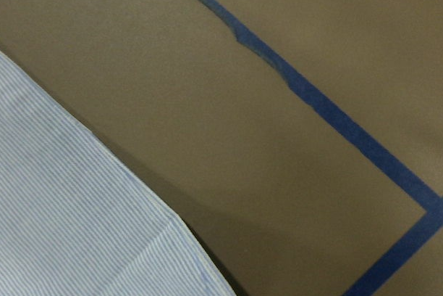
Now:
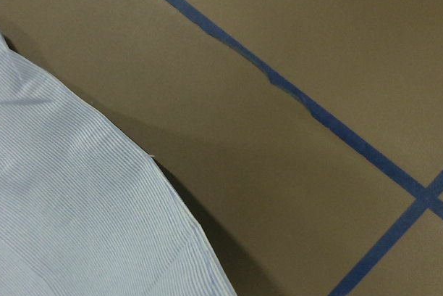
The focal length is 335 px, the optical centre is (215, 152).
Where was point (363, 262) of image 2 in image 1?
[345, 295]
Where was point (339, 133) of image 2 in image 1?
[325, 114]
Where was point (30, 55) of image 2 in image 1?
out of view
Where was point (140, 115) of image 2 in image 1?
[69, 75]
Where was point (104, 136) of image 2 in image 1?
[21, 95]
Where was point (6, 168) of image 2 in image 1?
out of view
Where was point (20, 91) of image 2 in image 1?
out of view
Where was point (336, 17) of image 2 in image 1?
out of view
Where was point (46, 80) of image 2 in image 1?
out of view
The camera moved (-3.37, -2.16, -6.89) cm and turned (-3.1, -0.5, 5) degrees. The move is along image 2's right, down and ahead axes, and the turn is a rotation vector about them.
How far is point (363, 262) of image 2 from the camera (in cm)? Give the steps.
Match in image 1: (345, 295)
Lens distortion: small
Without the rotation = (345, 295) rotated by (3.1, 0.5, -5) degrees = (357, 263)
Disparity in x = 357 − 363 = -6 px, too small to triangulate
Estimated depth ≈ 24.9 cm
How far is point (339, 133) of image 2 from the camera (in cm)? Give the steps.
Match in image 1: (325, 114)
Lens distortion: small
Without the rotation = (325, 114) rotated by (3.1, 0.5, -5) degrees = (325, 86)
Disparity in y = 86 − 133 = -47 px
Pixels from centre = 86 − 152 = -66 px
Depth = (focal length × move down − pixels from centre × move ahead) ÷ disparity = (335 × (-2.16) − (-66) × (-6.89)) ÷ (-47) = (-723.6 − 454.74) ÷ (-47) = -1178.34 ÷ (-47) = 25.1 cm
